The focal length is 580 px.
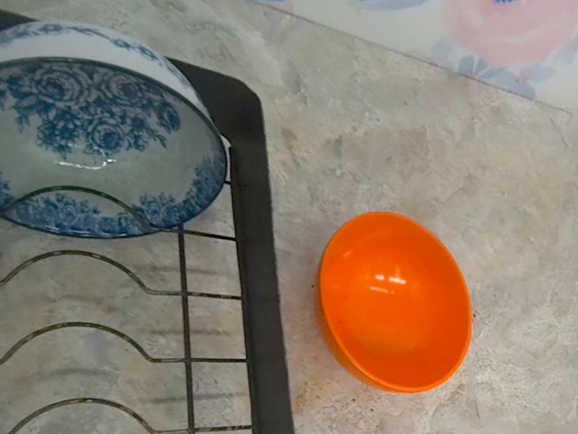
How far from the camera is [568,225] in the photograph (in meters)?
0.55

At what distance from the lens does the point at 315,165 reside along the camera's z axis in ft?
1.49

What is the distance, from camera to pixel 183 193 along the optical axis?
357 mm

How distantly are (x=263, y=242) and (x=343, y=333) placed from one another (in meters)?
0.07

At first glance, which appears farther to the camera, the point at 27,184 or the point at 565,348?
the point at 565,348

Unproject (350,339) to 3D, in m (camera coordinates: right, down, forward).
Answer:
(0.039, 0.073, 0.371)

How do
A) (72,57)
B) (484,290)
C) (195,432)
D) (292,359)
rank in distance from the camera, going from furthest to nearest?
1. (484,290)
2. (292,359)
3. (195,432)
4. (72,57)

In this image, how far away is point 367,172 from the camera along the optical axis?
0.47m

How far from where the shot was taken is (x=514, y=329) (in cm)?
46.5

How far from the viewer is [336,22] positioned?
535 mm

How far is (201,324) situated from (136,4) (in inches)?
8.15

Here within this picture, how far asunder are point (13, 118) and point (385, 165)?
248 millimetres

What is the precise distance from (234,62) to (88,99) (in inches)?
5.31

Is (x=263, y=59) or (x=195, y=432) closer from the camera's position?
(x=195, y=432)

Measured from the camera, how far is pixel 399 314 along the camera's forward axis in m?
0.39

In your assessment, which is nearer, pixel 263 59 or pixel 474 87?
pixel 263 59

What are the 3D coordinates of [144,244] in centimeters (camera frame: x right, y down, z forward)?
(-7.9, 1.8, 37.8)

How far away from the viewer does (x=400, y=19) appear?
532 mm

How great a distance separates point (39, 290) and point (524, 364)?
1.132 ft

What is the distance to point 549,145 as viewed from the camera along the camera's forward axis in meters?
0.59

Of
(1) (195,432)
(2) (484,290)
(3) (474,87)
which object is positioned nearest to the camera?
(1) (195,432)

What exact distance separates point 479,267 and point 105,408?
11.71 inches

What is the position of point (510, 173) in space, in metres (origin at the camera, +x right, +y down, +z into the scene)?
(0.212, -0.041, 0.542)
